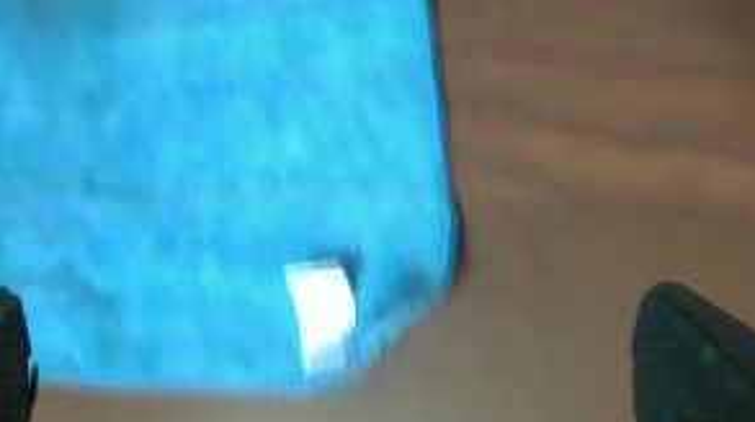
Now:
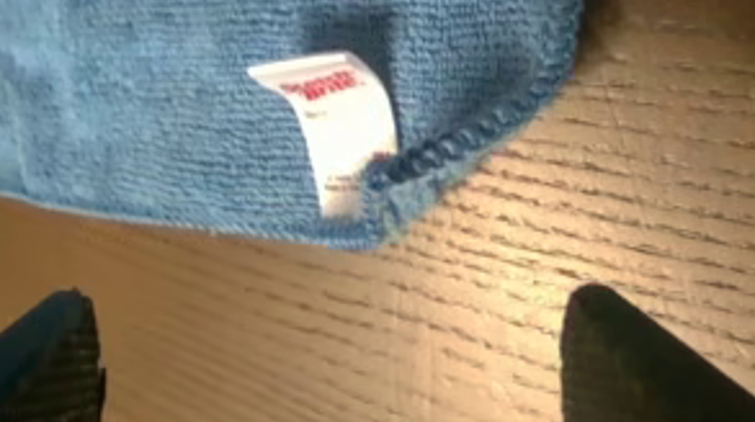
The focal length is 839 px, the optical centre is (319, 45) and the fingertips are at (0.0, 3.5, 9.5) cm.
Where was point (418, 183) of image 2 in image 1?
[375, 333]
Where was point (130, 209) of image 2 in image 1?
[168, 381]
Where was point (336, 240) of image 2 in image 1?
[312, 384]
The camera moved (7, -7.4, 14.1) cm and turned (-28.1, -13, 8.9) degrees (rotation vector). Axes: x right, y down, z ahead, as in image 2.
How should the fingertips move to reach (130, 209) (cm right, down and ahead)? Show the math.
Same point in image 1: (168, 381)
Lens distortion: small
Corrected for the turn = (168, 381) rotated by (28.1, 13, -8.9) degrees = (385, -45)
Disparity in x = 385 - 130 = 255 px
Pixels from centre = 385 - 319 = 66 px
Depth = (focal length · move right - pixels from centre · move ahead) / disparity = (839 · 7 - 66 · 14.1) / 255 = (5873 - 930.6) / 255 = 4942.4 / 255 = 19.4 cm
Right of the camera = (x - centre x) · depth / focal length = (130 - 319) · 19.4 / 839 = -4.4 cm
Down from the camera = (y - centre y) · depth / focal length = (209 - 45) · 19.4 / 839 = 3.8 cm
From the fingertips = (right, down, depth) - fingertips = (-4.4, 3.8, 19.4) - (0.0, 3.5, 9.5) = (-4.4, 0.3, 9.9) cm
Between the fingers? no
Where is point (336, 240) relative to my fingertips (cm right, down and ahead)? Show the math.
Same point in image 1: (312, 384)
Lens distortion: small
Corrected for the turn = (312, 384) rotated by (28.1, 13, -8.9) degrees = (522, -59)
Disparity in y = -59 - 240 = -299 px
Pixels from centre = -59 - 45 = -104 px
Depth = (focal length · move down - pixels from centre · move ahead) / disparity = (839 · (-7.4) - (-104) · 14.1) / (-299) = (-6208.6 - (-1466.4)) / (-299) = -4742.2 / (-299) = 15.9 cm
Right of the camera = (x - centre x) · depth / focal length = (336 - 319) · 15.9 / 839 = 0.3 cm
Down from the camera = (y - centre y) · depth / focal length = (240 - 45) · 15.9 / 839 = 3.7 cm
From the fingertips = (right, down, depth) - fingertips = (0.3, 3.7, 15.9) - (0.0, 3.5, 9.5) = (0.3, 0.2, 6.4) cm
Between the fingers? no
